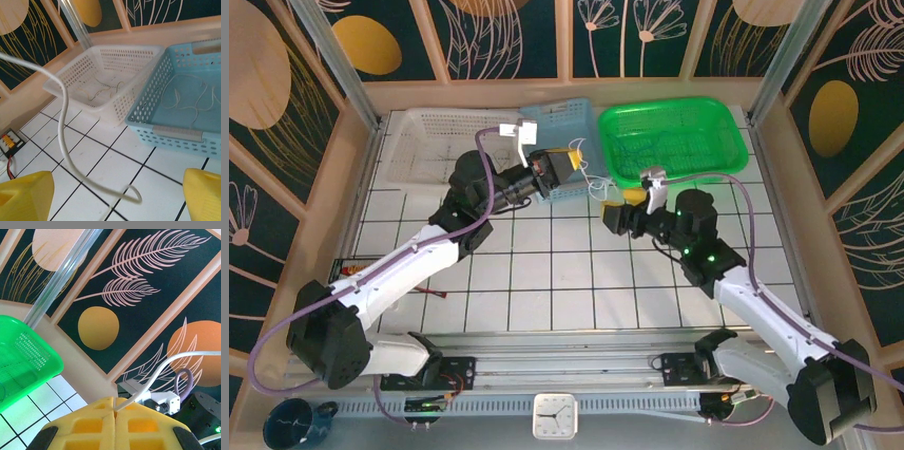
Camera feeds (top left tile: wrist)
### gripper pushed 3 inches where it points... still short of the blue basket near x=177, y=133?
yes

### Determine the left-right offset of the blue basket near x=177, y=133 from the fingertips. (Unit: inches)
right by 3.9

